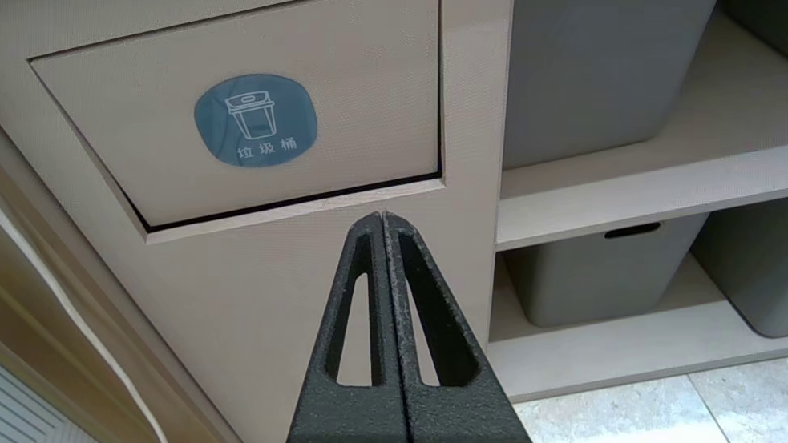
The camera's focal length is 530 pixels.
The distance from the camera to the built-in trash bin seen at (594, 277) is 33.5 in.
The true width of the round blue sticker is 3.9 in.
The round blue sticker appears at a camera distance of 17.4 in.
